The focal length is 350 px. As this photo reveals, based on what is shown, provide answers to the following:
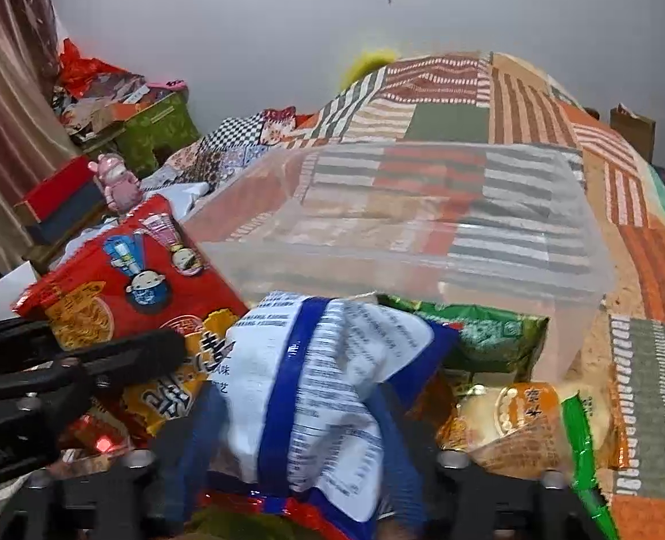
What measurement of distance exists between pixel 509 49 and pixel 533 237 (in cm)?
137.4

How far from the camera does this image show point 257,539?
9.1 centimetres

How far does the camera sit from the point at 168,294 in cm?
13.5

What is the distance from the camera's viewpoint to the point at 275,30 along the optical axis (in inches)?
51.25

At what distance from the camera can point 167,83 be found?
1.53 meters

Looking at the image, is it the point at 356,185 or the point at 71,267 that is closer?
the point at 71,267

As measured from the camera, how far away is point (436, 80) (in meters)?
0.51

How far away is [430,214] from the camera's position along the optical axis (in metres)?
0.31

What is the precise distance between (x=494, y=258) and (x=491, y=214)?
0.242 ft

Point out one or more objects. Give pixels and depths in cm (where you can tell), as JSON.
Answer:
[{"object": "clear plastic bin", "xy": [589, 281]}, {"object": "blue-and-white crinkly bag", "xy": [332, 373], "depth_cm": 10.0}]

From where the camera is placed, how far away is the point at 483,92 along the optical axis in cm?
46.0

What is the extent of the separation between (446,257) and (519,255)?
0.06 meters

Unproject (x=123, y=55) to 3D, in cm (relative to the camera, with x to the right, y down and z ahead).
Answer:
(-109.5, -124.0, 144.1)

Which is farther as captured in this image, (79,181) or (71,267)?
(79,181)

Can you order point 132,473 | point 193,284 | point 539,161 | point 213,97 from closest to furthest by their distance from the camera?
1. point 132,473
2. point 193,284
3. point 539,161
4. point 213,97

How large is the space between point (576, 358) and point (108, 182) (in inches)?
45.14

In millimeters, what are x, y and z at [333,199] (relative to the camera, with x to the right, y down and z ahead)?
(2, -74, 368)

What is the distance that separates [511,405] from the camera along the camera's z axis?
0.13 meters
